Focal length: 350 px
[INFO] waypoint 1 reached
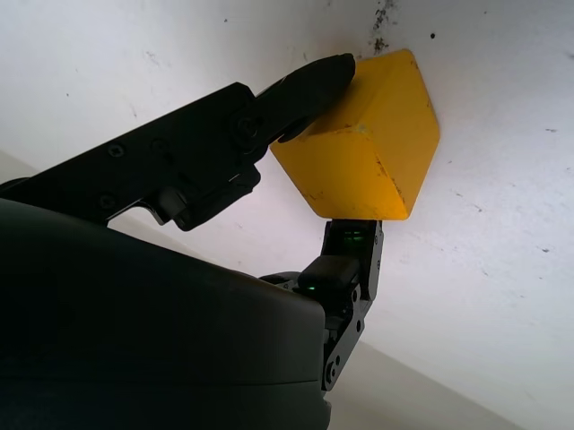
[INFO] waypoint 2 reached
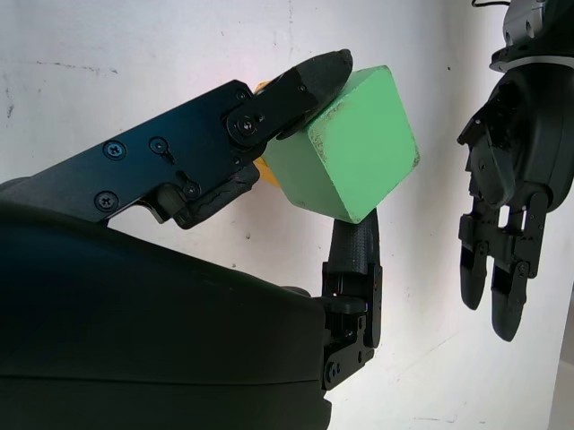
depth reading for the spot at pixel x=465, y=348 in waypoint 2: 19 in.
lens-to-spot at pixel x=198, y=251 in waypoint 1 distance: 25 in.
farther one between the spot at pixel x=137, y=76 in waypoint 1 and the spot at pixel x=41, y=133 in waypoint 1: The spot at pixel x=41, y=133 in waypoint 1.
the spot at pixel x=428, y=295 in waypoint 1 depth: 13 in.
